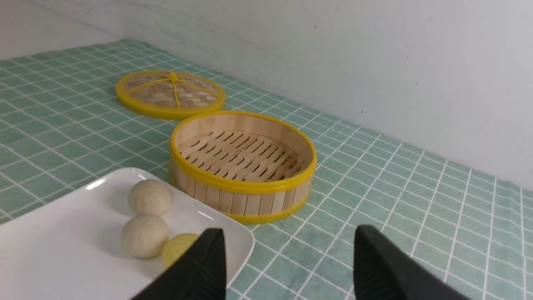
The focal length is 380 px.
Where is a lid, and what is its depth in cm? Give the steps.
Pixel: (171, 95)
Edges: (117, 94), (224, 94)
Size in pixels = 224 - 117 = 107 px
True size ≈ 22.3 cm
Depth = focal length × true size / size in pixels = 380 × 22.3 / 107 = 79.2 cm
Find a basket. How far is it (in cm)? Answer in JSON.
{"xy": [243, 156], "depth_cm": 61.9}
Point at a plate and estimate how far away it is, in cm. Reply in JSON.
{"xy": [65, 261], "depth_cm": 41.0}
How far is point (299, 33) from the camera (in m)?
0.85
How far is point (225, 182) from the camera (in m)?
0.48
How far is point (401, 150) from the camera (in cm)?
80.6
